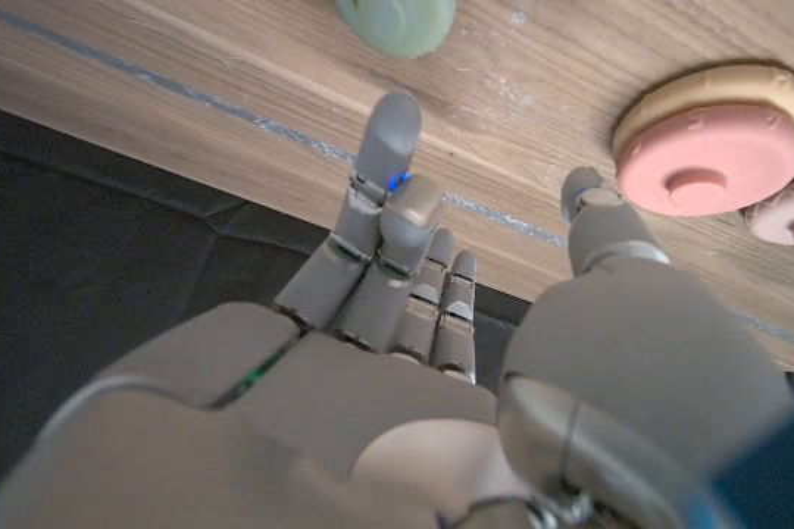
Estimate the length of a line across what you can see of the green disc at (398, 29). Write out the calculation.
Real size ≈ 5.0 cm
Endpoints: (352, 29), (449, 29)
Apparent size = 449 − 352 = 97 px
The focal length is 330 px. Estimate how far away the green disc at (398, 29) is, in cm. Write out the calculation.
Distance = focal length × real size ÷ apparent size = 330 × 5.0 ÷ 97 = 17.0 cm
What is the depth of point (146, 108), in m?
0.34
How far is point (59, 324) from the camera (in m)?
0.44
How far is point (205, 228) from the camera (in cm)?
50.5
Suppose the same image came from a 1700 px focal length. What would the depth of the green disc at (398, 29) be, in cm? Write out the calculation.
Distance = focal length × real size ÷ apparent size = 1700 × 5.0 ÷ 97 = 87.6 cm
